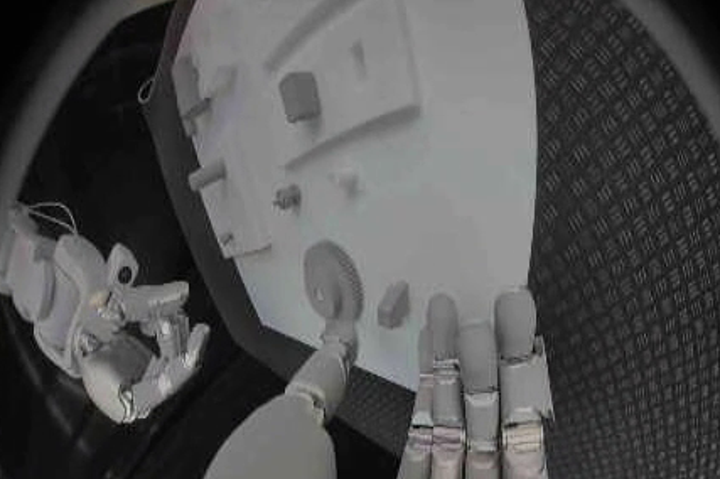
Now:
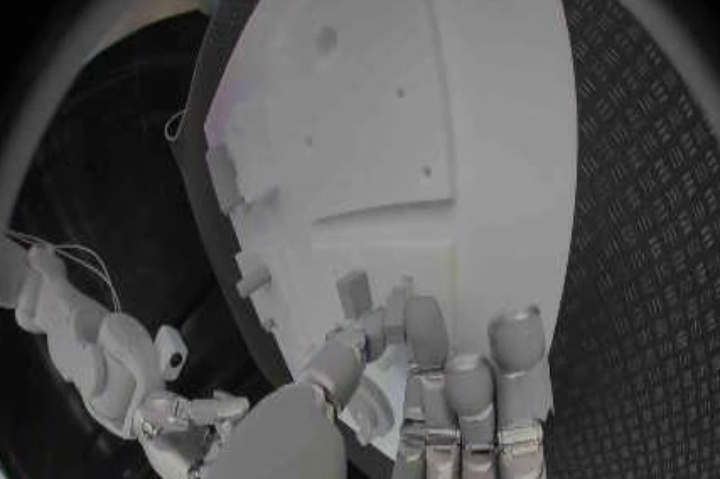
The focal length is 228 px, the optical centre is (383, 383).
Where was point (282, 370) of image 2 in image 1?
[250, 315]
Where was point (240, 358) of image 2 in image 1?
[220, 344]
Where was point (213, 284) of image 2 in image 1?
[190, 266]
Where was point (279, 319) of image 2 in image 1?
[236, 230]
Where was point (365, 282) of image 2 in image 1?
[312, 84]
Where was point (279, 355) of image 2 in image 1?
[245, 294]
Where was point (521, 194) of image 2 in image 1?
out of view
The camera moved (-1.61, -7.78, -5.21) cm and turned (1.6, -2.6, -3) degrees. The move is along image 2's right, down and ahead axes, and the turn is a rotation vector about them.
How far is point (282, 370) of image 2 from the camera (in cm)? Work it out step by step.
Match in image 1: (250, 315)
Lens distortion: too large to triangulate
Estimated depth ~ 42.4 cm
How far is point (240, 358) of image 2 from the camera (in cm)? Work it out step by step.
Match in image 1: (220, 344)
Lens distortion: too large to triangulate
Estimated depth ~ 123.0 cm
